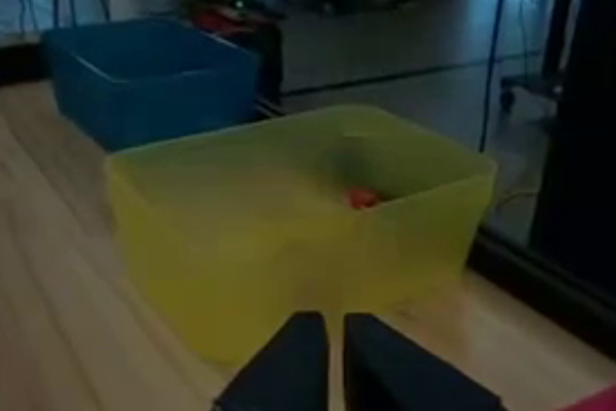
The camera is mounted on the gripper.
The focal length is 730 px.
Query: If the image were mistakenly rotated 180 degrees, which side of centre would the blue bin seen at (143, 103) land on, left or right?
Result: right
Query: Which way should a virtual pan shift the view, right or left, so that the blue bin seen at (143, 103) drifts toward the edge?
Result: right
